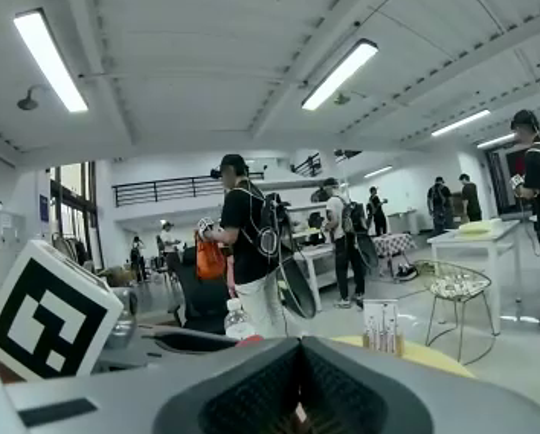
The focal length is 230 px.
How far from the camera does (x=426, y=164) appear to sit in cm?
408.2

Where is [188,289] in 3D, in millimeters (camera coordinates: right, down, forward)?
(-796, 686, 2143)

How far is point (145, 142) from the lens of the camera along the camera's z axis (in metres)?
3.321

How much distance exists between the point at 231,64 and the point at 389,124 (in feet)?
10.759

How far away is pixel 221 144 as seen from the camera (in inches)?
146.45

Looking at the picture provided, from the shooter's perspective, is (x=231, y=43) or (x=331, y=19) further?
(x=231, y=43)

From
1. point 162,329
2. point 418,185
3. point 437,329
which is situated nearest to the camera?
point 162,329

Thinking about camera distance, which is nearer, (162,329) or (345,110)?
(162,329)

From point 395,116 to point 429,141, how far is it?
1092 millimetres

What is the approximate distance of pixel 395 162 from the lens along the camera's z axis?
4.623m

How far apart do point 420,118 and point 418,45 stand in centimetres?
219.0

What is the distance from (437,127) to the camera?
390.0cm

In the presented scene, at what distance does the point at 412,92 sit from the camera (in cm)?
285.8

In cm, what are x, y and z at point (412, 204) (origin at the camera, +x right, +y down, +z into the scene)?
(303.5, -30.5, 435.2)

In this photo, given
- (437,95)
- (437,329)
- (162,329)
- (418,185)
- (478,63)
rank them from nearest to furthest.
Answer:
(162,329) < (437,329) < (478,63) < (437,95) < (418,185)

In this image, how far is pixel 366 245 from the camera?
8.547ft

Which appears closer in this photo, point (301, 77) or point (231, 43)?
point (231, 43)

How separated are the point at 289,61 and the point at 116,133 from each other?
2.564m

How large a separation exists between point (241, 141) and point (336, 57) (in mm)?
2061

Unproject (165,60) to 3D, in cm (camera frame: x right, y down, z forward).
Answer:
(-106.9, -153.2, 200.4)

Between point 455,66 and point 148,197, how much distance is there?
22.991ft

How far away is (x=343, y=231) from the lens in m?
2.624

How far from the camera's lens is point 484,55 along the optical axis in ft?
5.771
